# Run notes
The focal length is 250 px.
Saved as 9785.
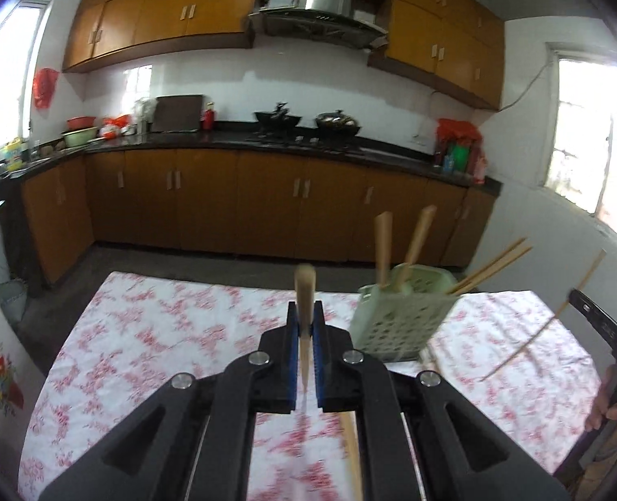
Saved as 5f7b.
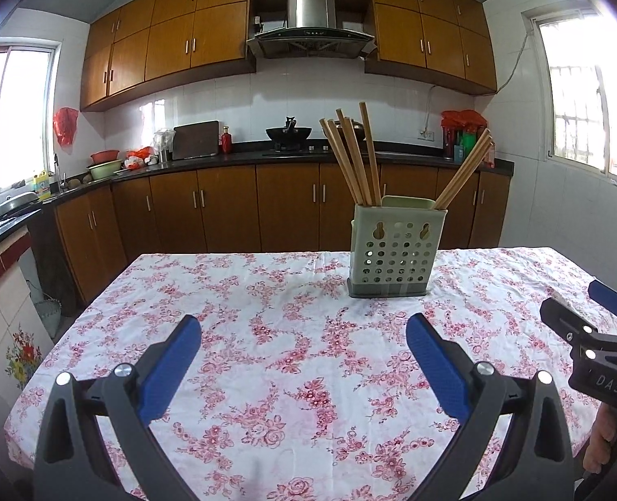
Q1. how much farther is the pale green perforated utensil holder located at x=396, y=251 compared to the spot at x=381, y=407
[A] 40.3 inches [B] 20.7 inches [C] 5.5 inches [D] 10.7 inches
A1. C

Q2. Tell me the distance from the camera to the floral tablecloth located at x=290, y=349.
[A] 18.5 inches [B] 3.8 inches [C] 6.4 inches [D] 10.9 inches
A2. D

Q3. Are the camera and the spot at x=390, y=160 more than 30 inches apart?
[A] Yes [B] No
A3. A

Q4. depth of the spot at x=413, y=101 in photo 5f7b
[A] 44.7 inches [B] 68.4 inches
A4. B

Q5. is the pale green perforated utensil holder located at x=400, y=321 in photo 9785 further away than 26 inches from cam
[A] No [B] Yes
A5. A

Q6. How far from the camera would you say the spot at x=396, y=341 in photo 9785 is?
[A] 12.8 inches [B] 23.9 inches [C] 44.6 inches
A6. A

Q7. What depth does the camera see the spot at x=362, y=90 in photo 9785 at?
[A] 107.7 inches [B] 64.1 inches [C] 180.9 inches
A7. B

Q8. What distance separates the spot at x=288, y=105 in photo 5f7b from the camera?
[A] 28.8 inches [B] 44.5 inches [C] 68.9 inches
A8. C

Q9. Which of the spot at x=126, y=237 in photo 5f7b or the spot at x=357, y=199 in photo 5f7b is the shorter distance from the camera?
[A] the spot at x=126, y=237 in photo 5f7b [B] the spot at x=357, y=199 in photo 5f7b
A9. B

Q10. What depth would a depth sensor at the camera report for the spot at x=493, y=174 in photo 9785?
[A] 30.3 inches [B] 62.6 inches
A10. B

